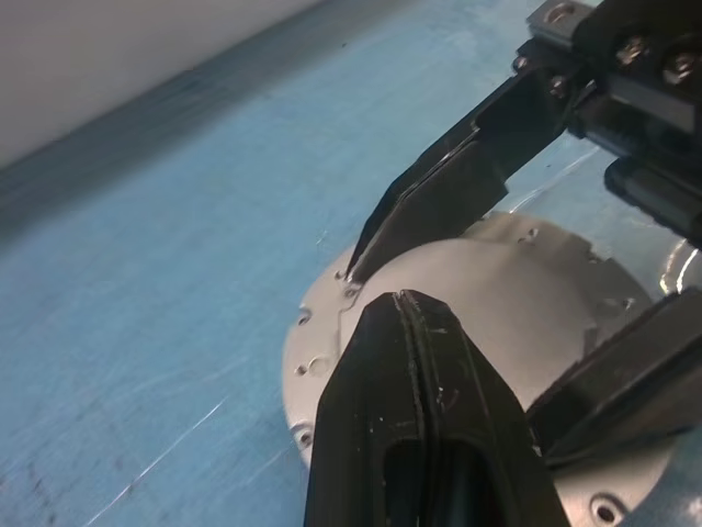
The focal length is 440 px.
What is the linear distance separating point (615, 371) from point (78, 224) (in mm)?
302

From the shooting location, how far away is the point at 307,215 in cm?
22.5

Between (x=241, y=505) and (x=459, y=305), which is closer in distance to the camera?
(x=459, y=305)

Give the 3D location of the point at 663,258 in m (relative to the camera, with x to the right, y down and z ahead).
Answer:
(0.114, -0.003, 0.156)

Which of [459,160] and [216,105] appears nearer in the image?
[459,160]

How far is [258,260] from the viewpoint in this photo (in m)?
0.208

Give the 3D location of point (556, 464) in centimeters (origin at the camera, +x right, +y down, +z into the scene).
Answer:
(3.7, 3.6, 7.8)

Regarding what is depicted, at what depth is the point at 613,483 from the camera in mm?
85

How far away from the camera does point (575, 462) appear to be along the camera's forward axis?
7.8 cm

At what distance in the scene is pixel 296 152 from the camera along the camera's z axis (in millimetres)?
272

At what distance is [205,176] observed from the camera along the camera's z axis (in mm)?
279

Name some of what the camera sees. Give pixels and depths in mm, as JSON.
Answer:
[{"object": "motor housing", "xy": [329, 329], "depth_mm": 119}]

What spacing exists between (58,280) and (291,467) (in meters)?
0.184

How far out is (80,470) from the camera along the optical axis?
152 mm

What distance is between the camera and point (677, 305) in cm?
7.0

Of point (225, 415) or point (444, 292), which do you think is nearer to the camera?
point (444, 292)

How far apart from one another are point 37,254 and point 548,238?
284 millimetres

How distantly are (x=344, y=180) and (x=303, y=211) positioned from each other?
0.031 metres
